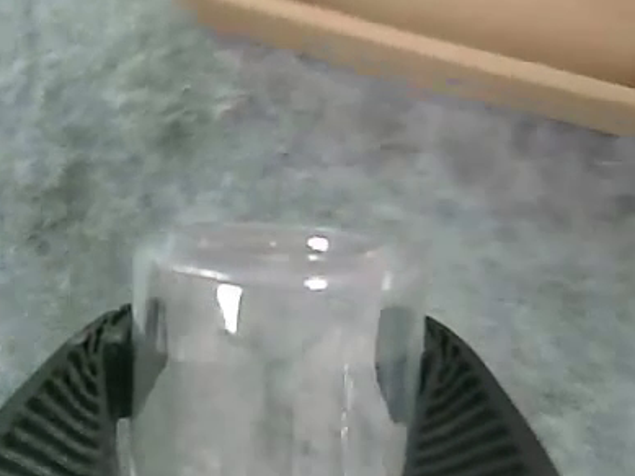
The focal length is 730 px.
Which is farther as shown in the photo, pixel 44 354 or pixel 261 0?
pixel 44 354

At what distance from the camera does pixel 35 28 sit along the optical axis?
27.7 centimetres

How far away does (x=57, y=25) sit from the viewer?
0.276 m

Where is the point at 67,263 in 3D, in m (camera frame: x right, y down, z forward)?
(-0.094, 0.010, 0.276)

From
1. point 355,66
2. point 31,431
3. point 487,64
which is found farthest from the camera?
point 355,66

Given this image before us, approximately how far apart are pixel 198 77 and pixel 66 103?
52mm

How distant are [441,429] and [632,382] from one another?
0.181 m

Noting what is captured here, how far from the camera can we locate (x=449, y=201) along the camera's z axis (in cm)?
26.0

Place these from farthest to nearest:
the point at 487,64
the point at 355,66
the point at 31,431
the point at 355,66, the point at 487,64, the point at 31,431

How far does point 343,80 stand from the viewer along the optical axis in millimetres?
264

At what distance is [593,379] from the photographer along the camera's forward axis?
25.7 centimetres

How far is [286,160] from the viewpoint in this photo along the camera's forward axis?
26.6cm

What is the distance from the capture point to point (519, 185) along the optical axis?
258 millimetres

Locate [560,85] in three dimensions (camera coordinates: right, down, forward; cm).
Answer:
(6.7, -4.2, 20.4)

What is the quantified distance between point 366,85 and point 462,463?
0.188 meters

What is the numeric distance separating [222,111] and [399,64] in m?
0.072

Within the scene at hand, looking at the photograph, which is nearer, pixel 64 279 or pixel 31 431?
pixel 31 431

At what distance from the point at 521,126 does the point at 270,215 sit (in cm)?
9.4

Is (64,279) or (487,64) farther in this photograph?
(64,279)

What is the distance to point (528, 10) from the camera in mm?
258

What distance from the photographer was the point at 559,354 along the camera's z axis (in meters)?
0.258

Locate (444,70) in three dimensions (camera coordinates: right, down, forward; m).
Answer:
(0.039, -0.051, 0.224)

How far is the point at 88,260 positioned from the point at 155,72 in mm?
75
